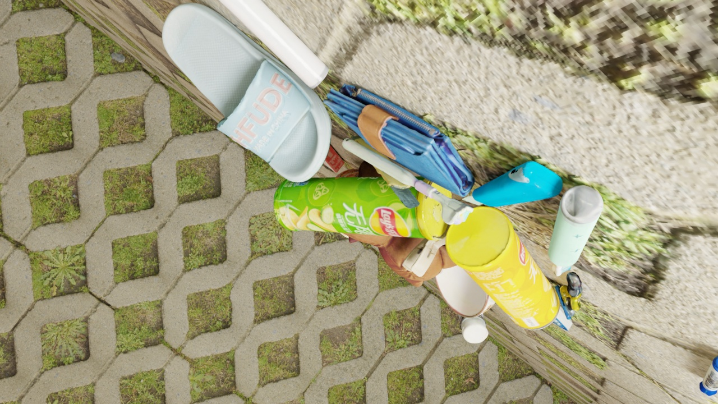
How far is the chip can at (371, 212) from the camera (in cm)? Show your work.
Edges: (274, 199), (441, 211)
Physical size across the line of sight ~ 19.8 cm
Size in pixels = sqrt((441 - 274)**2 + (211 - 199)**2) = 167 px
Focal length ~ 510 px
Depth = focal length * physical size / size in pixels = 510 * 19.8 / 167 = 60.5 cm
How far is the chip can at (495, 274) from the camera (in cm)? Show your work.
Edges: (467, 218), (545, 327)
Physical size across the line of sight ~ 15.6 cm
Size in pixels = sqrt((545 - 467)**2 + (327 - 218)**2) = 134 px
Depth = focal length * physical size / size in pixels = 510 * 15.6 / 134 = 59.4 cm
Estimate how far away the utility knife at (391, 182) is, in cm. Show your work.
Edges: (355, 137), (416, 206)
Physical size across the line of sight ~ 10.1 cm
Size in pixels = sqrt((416 - 355)**2 + (206 - 137)**2) = 92 px
Depth = focal length * physical size / size in pixels = 510 * 10.1 / 92 = 56.0 cm
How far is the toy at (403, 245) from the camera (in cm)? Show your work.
Edges: (337, 174), (431, 278)
Physical size across the line of sight ~ 19.7 cm
Size in pixels = sqrt((431 - 337)**2 + (278 - 174)**2) = 140 px
Depth = focal length * physical size / size in pixels = 510 * 19.7 / 140 = 71.8 cm
